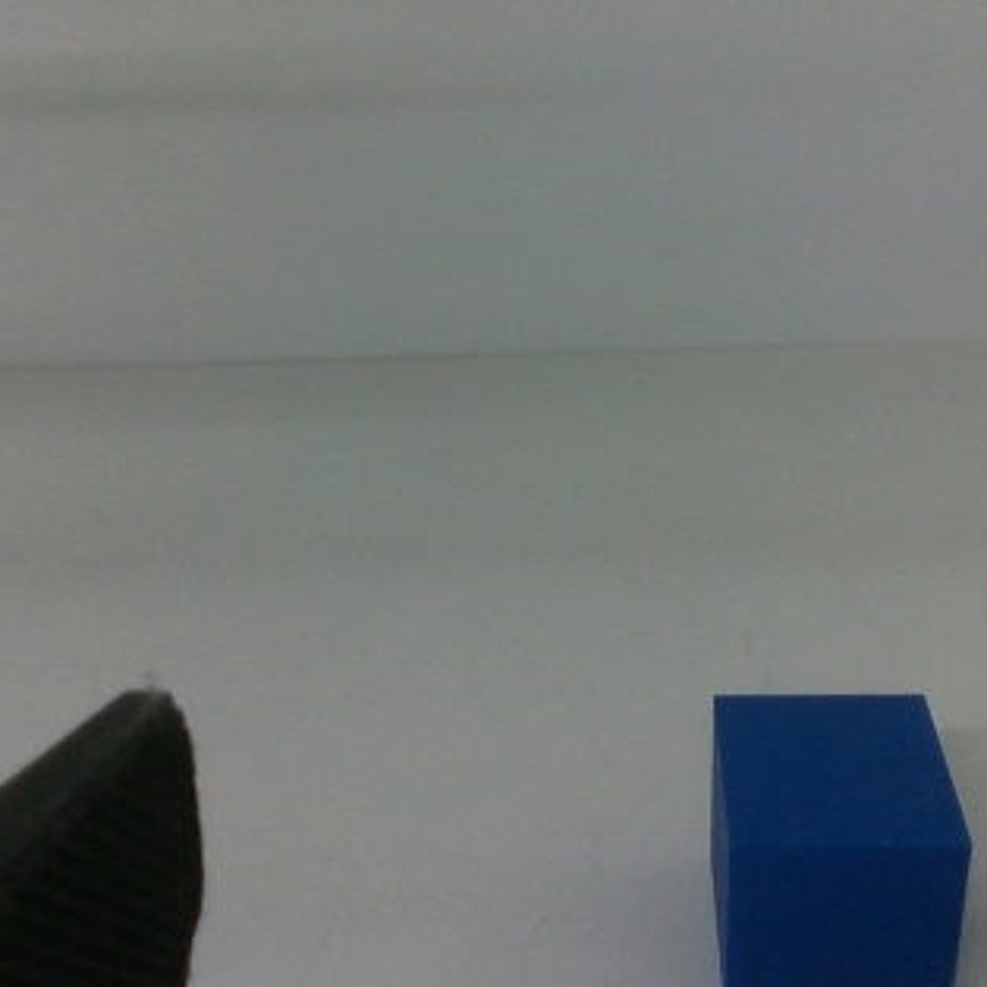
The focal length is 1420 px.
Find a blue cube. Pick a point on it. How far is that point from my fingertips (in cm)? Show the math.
Where the fingertips would meet: at (620, 811), depth ≈ 11.9 cm
Blue cube: at (843, 843), depth ≈ 29.3 cm
Forward = object depth - fingertip depth = 29.3 - 11.9 = 17.4 cm
Right of the fingertips ≈ 5.7 cm
Down from the fingertips ≈ 5.4 cm
Straight-line distance = √(forward² + right² + down²) = √(17.4² + 5.7² + 5.4²) = 19.1 cm
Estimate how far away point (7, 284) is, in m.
0.637
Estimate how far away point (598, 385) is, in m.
0.621
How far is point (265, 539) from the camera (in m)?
0.513
